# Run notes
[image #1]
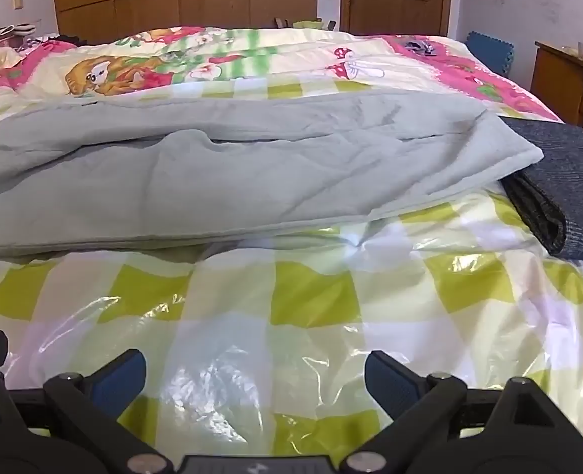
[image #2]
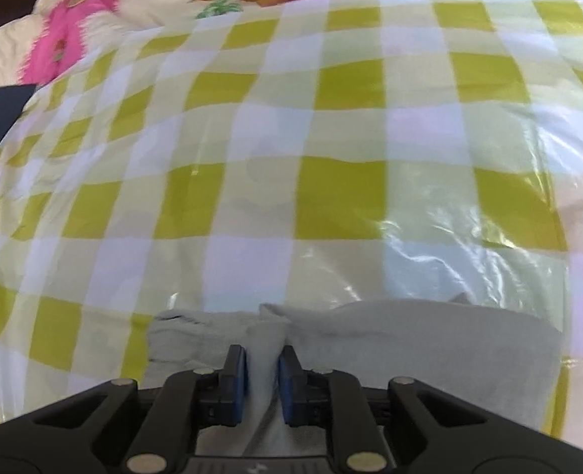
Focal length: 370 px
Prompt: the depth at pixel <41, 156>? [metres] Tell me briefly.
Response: 0.382 m, roughly.

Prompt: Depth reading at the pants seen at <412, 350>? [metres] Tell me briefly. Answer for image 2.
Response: Looks like 0.140 m.

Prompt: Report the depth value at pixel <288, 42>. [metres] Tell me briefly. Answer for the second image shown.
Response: 0.328 m or so.

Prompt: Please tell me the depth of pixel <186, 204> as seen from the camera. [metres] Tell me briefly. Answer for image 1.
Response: Close to 0.300 m.

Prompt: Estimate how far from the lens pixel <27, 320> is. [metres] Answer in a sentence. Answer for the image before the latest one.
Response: I'd estimate 0.189 m.

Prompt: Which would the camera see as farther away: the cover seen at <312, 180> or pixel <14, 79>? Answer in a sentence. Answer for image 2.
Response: Pixel <14, 79> is deeper.

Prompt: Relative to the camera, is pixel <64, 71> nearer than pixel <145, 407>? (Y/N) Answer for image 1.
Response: N.

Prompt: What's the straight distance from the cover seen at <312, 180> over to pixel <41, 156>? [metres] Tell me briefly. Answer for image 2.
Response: Close to 0.362 m.

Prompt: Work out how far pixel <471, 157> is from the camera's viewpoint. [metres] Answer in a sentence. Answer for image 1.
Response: It's roughly 0.350 m from the lens.

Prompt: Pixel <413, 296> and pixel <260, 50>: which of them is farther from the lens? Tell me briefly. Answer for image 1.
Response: Farther: pixel <260, 50>

